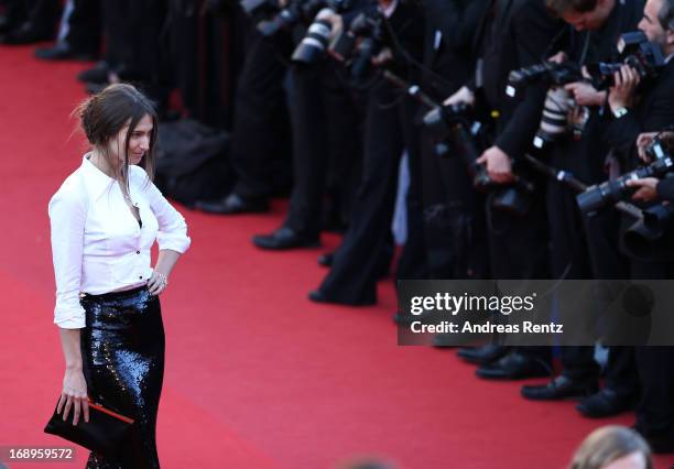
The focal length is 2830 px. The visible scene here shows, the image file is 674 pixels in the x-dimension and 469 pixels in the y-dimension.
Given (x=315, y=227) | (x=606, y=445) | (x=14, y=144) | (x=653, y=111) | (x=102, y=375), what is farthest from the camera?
(x=14, y=144)

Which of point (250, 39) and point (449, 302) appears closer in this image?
point (449, 302)

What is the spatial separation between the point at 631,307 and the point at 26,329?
2.98 metres

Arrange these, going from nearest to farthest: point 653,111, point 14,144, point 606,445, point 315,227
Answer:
point 606,445 → point 653,111 → point 315,227 → point 14,144

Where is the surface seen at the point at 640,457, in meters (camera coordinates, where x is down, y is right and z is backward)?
(0.42, 0.58, -5.37)

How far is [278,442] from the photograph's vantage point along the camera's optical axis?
1046 centimetres

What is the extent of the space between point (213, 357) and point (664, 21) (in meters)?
3.00

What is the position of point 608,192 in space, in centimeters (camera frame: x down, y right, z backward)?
(-15, 93, -973)

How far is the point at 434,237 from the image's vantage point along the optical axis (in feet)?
41.9

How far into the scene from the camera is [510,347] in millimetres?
12164

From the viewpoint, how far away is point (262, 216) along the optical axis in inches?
636

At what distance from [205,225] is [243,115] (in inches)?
26.3

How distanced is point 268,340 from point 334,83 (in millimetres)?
2429

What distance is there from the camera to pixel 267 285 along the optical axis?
1396 cm

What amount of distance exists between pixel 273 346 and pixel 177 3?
5.95 m

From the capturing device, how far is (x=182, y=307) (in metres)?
13.3

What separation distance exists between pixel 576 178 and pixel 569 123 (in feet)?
0.70

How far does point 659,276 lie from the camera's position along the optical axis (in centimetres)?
1016

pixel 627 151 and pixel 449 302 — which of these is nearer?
pixel 627 151

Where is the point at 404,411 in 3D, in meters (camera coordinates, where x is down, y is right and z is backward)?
(0.69, 0.27, -11.10)

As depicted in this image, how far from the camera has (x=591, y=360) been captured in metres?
11.4

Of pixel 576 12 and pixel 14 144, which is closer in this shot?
pixel 576 12

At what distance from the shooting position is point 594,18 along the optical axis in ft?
34.7
